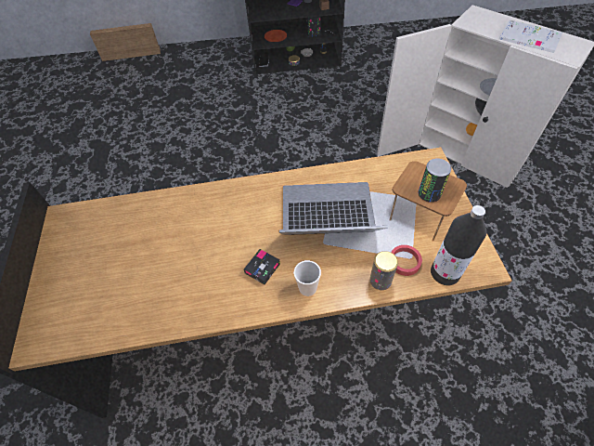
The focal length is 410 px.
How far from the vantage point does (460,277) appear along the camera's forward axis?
3.920 ft

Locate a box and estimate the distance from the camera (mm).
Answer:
[262, 267], 1236 mm

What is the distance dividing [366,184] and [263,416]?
0.995 meters

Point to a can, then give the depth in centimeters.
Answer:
(434, 179), 111.0 centimeters

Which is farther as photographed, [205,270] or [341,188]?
[341,188]

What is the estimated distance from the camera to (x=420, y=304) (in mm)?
1860

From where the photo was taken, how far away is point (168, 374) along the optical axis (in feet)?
5.645

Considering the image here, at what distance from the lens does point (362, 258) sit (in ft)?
4.173

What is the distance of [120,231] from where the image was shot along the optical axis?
1.369 metres

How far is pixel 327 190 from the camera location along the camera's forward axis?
55.90 inches

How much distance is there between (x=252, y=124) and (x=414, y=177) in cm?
158.2

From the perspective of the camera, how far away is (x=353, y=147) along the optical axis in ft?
8.073

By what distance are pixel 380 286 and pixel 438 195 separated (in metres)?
0.309

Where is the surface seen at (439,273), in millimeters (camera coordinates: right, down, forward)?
(414, 147, 1182)

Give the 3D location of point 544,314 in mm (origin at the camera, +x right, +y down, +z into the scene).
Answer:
(1100, 407, 1809)

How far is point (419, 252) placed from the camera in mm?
1249

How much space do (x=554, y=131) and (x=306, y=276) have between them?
2.109 metres

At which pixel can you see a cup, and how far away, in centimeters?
[307, 276], 121.5 centimeters

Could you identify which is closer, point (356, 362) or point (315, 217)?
point (315, 217)

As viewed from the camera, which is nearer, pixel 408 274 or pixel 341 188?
pixel 408 274
